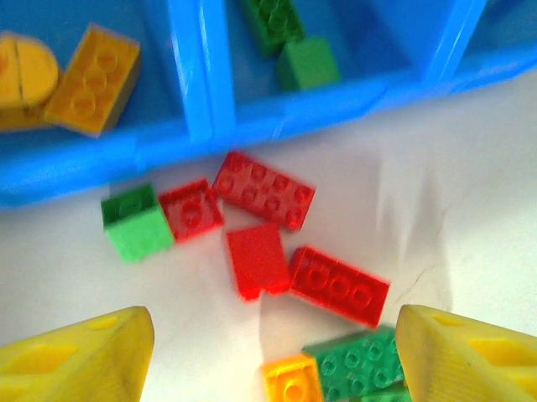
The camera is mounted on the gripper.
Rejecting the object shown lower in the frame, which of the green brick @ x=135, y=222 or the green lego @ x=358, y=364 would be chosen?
The green brick
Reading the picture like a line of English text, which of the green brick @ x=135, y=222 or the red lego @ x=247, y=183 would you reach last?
The red lego
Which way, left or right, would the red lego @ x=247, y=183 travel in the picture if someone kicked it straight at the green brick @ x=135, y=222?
Left
